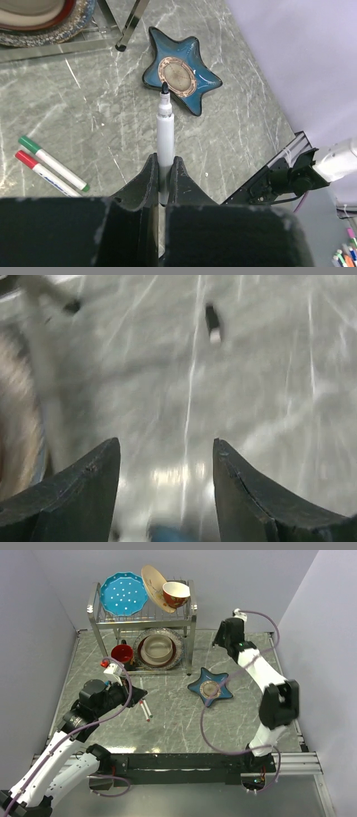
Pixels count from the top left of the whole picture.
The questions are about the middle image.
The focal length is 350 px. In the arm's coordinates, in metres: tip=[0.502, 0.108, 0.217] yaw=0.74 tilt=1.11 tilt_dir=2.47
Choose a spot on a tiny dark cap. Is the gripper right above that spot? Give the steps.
Tiny dark cap: at (213, 323)
Spot straight below the gripper: (236, 465)
Offset right in the image: about -0.017 m
Offset up in the image: about 0.143 m
Image right, in the arm's axes = (cos(yaw), sin(yaw)) = (cos(0.74), sin(0.74)) = (0.738, 0.674)
Image up, in the arm's axes = (-sin(yaw), cos(yaw)) = (-0.674, 0.738)
Move = offset right * image right + offset up * image up = -0.017 * (0.738, 0.674) + 0.143 * (-0.674, 0.738) = (-0.109, 0.094) m
New position = tip + move = (0.502, 0.108) + (-0.109, 0.094) = (0.393, 0.202) m
Length of the move = sqrt((-0.109)^2 + 0.094^2) = 0.144 m
Lined up (within 0.02 m)? 0.144 >= 0.02, so no
